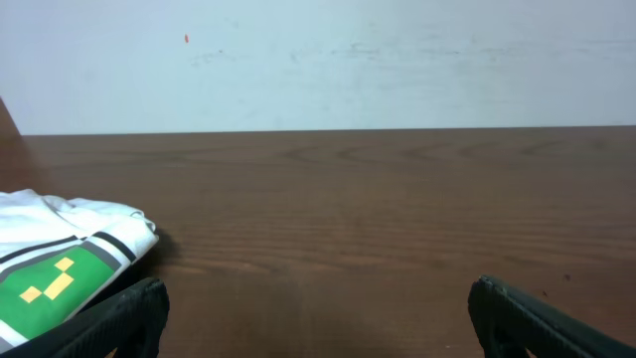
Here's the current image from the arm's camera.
What is the remaining forward travel for the fingers to reach the cloth at 74,240 in cm?
13.8 centimeters

How far apart sideways are the gripper tips and the cloth at 74,240, and in what direction in cm?
left by 19.8 centimeters

